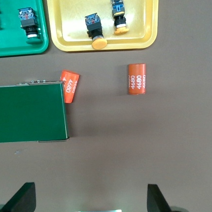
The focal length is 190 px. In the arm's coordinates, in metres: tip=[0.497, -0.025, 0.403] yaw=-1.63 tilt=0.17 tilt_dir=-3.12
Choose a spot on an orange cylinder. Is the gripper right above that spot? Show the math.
Orange cylinder: pixel (136, 79)
Going straight down, the gripper lands at: (98, 99)
Gap right in the picture: about 0.103 m
Gap up in the picture: about 0.061 m
Picture right, in the arm's axes = (cos(yaw), sin(yaw)) = (cos(-1.63), sin(-1.63)) = (-0.059, -0.998)
Picture up, in the arm's axes = (-sin(yaw), cos(yaw)) = (0.998, -0.059)
Move = gap right * picture right + gap up * picture up = 0.103 * (-0.059, -0.998) + 0.061 * (0.998, -0.059) = (0.055, -0.106) m
New position = tip + move = (0.497, -0.025) + (0.055, -0.106) = (0.552, -0.131) m
Distance to move = sqrt(0.055^2 + (-0.106)^2) = 0.119 m
Lined up (within 0.02 m)? 0.119 >= 0.02, so no
